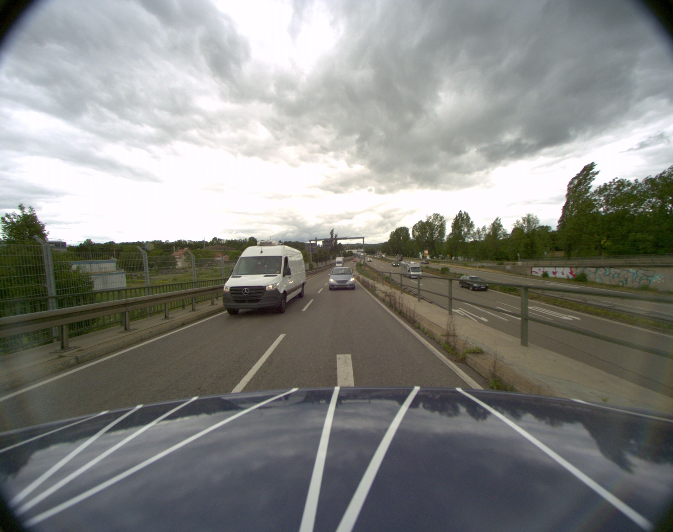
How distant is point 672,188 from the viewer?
27.4m

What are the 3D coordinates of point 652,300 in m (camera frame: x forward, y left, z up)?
(22.14, -29.44, -2.94)

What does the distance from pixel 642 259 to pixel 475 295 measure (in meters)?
26.8

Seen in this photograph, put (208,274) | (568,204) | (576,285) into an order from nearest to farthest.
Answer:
(208,274) < (576,285) < (568,204)

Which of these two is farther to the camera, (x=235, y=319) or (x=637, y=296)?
(x=637, y=296)

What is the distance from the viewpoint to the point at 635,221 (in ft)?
99.2

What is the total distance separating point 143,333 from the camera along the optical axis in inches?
240

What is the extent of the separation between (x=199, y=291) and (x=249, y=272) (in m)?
2.34

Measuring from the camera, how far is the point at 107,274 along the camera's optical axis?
6288 mm

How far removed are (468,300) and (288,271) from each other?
20668mm

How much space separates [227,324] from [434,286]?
99.4ft

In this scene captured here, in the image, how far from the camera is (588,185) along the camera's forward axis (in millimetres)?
47895

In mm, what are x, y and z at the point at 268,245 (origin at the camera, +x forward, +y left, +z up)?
(9744, 2840, 942)

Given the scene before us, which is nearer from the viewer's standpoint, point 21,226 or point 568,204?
point 21,226

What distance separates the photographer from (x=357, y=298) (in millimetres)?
11712

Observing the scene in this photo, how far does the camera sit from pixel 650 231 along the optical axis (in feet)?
103

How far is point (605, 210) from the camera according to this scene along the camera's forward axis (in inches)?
1474

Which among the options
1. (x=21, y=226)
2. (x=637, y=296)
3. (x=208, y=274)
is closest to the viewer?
(x=21, y=226)

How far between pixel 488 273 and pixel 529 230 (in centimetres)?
2699

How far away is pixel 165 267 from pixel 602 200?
206 feet

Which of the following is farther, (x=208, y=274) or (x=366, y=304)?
(x=208, y=274)

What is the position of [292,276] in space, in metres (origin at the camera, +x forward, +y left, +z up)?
(10.26, 1.96, -0.32)

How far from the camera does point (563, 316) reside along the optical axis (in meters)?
17.7
